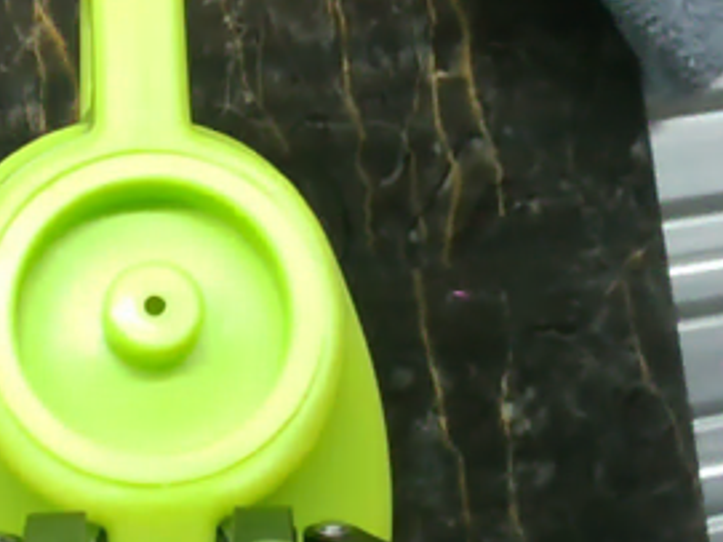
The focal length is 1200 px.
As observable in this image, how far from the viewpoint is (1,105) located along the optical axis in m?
0.42

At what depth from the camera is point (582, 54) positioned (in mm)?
472

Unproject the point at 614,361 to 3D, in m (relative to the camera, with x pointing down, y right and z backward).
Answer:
(0.034, 0.095, -0.486)

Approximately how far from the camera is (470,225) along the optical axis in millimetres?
467

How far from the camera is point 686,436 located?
49.7 cm

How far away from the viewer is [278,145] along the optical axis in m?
0.45

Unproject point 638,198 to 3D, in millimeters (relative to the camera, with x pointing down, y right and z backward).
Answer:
(-28, 105, -483)

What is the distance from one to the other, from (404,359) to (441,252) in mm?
43

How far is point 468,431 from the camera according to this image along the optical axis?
47.4 cm

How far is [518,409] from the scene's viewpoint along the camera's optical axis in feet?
1.57

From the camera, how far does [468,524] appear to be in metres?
0.48

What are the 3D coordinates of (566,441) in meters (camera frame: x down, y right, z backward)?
(0.065, 0.077, -0.484)

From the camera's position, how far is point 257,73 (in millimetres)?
441

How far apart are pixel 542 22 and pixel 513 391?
140mm

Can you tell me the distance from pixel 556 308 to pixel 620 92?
0.09m

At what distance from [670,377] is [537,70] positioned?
13.0 centimetres

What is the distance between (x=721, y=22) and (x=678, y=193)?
0.07 meters
